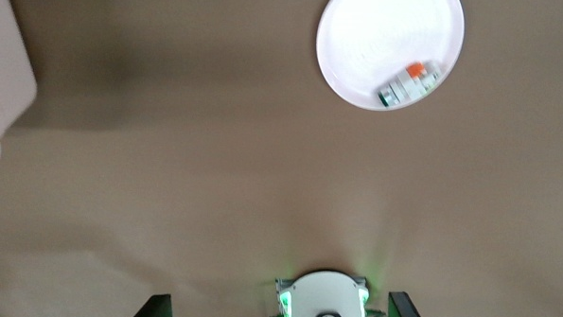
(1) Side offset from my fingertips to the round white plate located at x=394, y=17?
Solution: Right by 12.6 cm.
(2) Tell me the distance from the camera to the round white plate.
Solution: 46.0 cm.
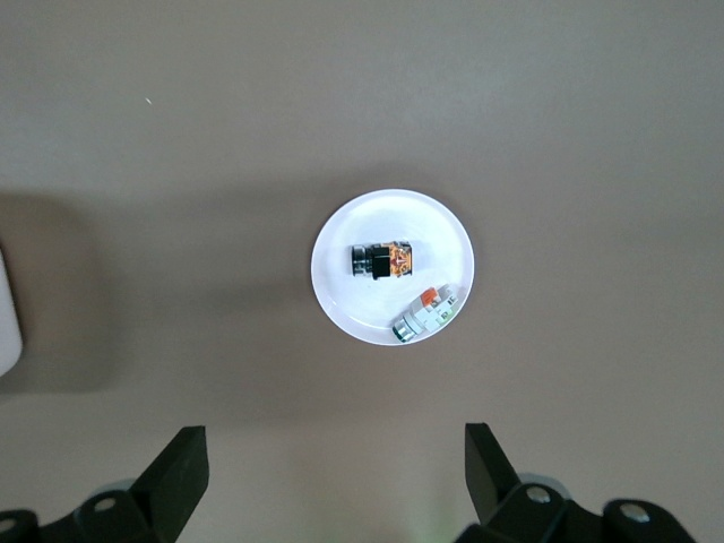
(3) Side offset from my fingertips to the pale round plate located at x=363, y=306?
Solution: Right by 1.3 cm.
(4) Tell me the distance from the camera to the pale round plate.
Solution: 52.9 cm.
